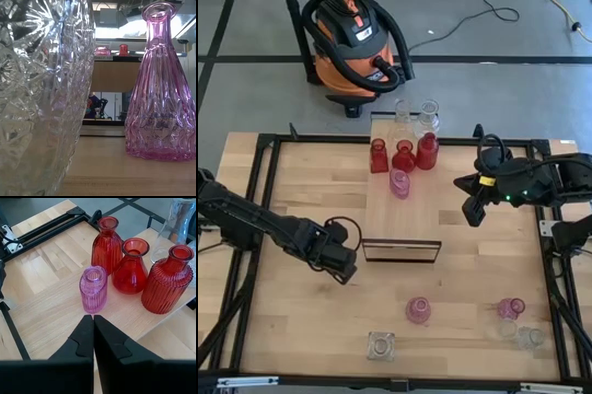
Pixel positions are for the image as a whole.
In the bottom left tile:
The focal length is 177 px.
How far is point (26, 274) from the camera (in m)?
0.622
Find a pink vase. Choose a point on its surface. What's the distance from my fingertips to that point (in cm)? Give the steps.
Where the fingertips would meet: pixel (89, 324), depth ~ 10.9 cm
Pink vase: pixel (93, 289), depth ~ 29.4 cm
Ahead = object depth - fingertip depth = 29.4 - 10.9 = 18.5 cm
Right of the fingertips ~ 2.5 cm
Down from the fingertips ~ -2.7 cm
Straight-line distance = sqrt(ahead**2 + right**2 + down**2) = sqrt(18.5**2 + 2.5**2 + (-2.7)**2) = 18.9 cm
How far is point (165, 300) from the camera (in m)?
0.282
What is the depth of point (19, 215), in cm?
235.2
